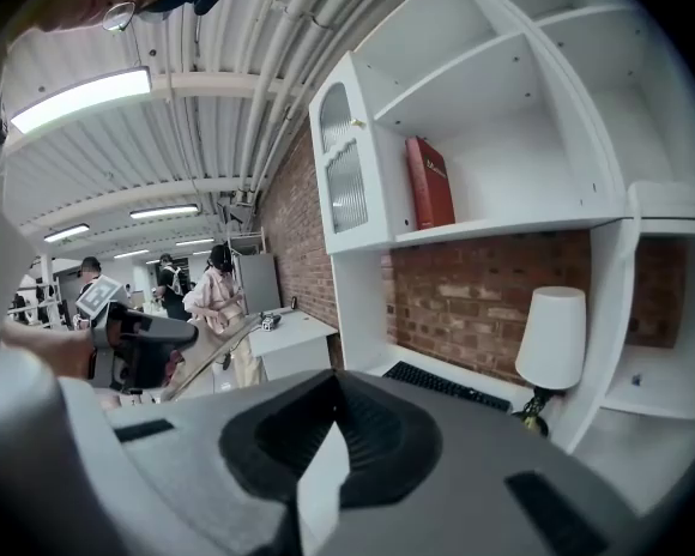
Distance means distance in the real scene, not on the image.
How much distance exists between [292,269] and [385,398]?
2.06 metres

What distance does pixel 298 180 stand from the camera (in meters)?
1.54

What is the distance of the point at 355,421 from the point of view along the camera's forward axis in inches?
3.17

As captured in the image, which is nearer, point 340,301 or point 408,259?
point 340,301

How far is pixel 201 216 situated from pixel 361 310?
4472mm

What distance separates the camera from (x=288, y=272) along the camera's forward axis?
2.19 meters

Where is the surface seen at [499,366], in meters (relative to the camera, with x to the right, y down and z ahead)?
(0.508, 0.287, 0.467)

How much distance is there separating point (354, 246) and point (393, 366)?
51.4 centimetres

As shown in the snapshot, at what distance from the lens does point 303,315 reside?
1.76 metres

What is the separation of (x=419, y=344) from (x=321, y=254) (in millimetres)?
944

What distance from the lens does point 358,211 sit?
0.48 meters

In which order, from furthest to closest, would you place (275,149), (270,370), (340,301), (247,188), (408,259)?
(247,188) → (275,149) → (270,370) → (408,259) → (340,301)

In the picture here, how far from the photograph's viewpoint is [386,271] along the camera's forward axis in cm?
85.4

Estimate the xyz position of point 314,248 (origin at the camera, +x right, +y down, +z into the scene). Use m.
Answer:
(-0.271, -0.243, 1.467)

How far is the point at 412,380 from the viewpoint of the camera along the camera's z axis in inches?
22.81

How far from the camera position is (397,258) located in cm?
78.8

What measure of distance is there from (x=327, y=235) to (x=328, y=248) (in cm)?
4.6

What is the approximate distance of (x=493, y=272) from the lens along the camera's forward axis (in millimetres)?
475

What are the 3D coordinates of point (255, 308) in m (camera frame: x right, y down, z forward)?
(-1.284, 0.424, 2.343)

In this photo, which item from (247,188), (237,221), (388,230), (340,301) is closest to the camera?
(388,230)

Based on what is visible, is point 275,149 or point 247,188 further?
point 247,188

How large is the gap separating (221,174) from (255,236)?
47.00 inches

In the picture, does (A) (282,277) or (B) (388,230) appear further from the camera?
(A) (282,277)
